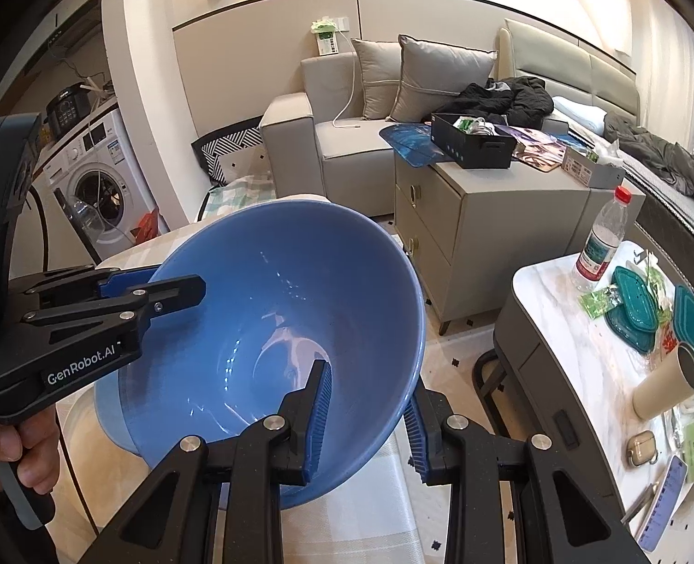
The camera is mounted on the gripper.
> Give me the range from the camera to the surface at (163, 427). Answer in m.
0.115 m
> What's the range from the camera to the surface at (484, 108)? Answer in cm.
90.3 cm
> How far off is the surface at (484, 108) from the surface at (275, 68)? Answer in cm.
111.4 cm
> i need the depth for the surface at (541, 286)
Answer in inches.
17.3 in
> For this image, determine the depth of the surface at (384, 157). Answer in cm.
97.0 cm
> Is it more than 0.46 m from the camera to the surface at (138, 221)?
yes
